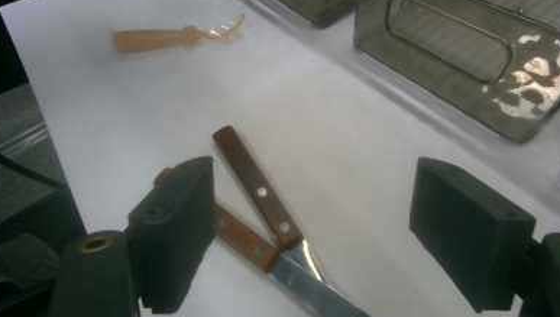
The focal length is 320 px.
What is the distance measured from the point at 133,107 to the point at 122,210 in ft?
0.31

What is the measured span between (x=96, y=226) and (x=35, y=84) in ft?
0.59

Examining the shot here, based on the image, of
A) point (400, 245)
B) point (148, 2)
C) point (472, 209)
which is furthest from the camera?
point (148, 2)

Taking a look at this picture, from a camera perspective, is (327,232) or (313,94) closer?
(327,232)

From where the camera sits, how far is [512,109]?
0.604 feet

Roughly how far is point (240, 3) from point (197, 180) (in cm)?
29.3

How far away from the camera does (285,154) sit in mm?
217

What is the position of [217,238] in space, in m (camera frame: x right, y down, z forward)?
(-0.037, 0.048, 0.190)

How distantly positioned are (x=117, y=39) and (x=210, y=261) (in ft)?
0.76

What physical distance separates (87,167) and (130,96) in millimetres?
71

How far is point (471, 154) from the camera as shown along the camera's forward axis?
20.0 cm

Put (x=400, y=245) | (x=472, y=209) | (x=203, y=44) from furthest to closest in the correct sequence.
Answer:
(x=203, y=44) > (x=400, y=245) > (x=472, y=209)

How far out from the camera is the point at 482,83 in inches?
7.43

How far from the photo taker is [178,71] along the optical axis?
0.28 metres

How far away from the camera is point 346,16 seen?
11.55 inches

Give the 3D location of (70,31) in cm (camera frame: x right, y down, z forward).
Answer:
(-22.3, -13.6, 33.4)

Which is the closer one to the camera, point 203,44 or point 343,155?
point 343,155

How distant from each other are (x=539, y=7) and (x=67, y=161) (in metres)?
0.41

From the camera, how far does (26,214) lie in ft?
1.22

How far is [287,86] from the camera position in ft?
0.83

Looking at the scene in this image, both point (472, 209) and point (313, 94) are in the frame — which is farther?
point (313, 94)

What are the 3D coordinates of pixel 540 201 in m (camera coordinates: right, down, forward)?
(0.150, 0.025, 0.178)

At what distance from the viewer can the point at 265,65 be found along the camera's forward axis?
26.9 cm
